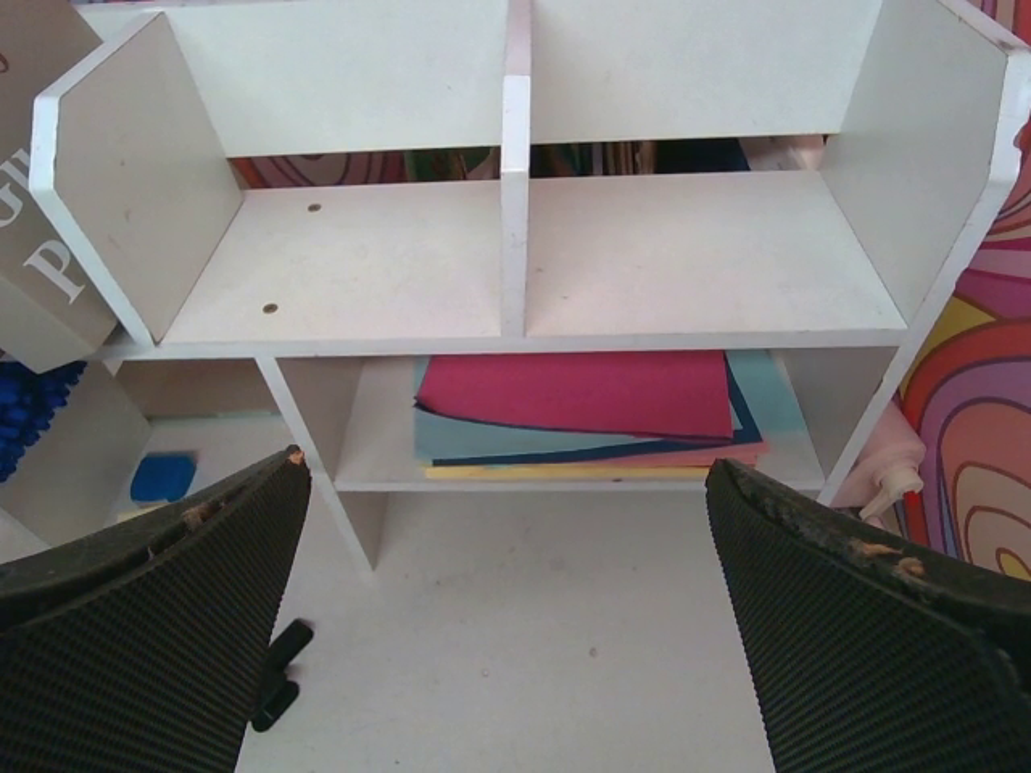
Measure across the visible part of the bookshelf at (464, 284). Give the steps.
True span ≈ 38.4 cm
Opposite edges: (97, 284), (954, 284)
Span in pixels = 954 − 97 = 857 px
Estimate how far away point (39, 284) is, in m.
0.278
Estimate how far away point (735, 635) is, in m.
0.453
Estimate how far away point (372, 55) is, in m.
0.339
